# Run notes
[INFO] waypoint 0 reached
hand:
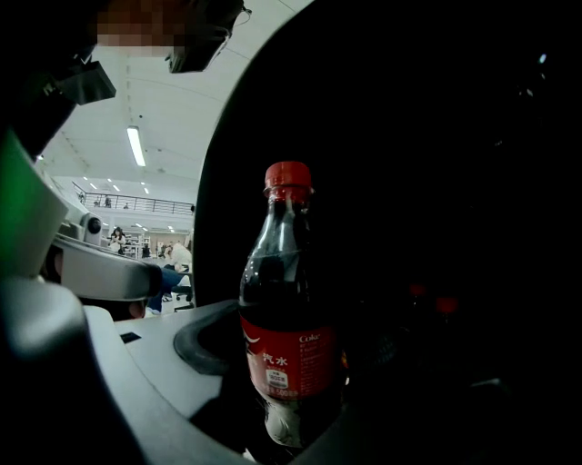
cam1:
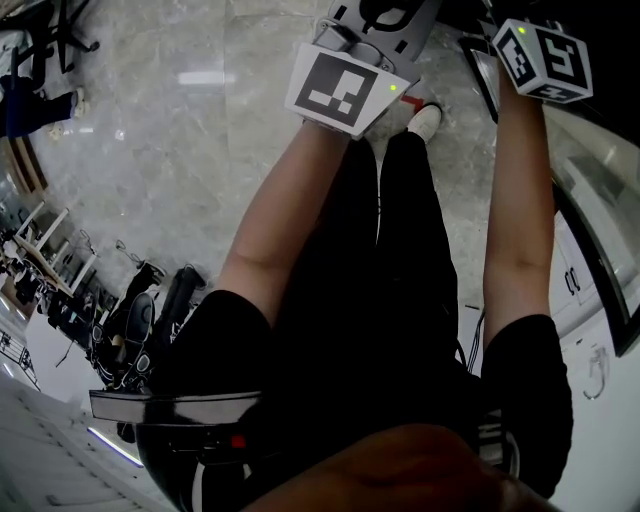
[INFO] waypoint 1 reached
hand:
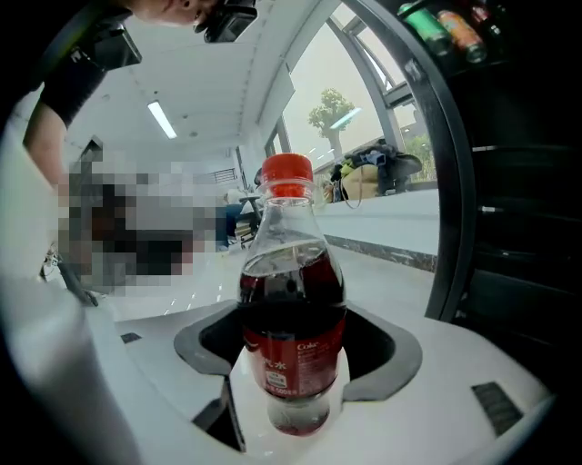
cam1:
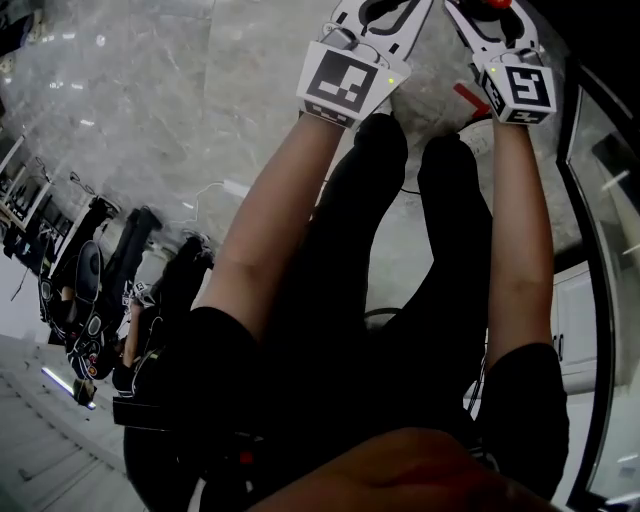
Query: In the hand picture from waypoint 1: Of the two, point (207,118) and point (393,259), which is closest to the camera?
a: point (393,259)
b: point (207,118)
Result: a
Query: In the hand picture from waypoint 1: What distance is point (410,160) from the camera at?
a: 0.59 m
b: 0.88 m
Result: a
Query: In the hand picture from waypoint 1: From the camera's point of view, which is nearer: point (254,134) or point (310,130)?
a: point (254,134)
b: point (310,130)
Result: b
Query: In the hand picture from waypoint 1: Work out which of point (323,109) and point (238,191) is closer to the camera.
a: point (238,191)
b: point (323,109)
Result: b
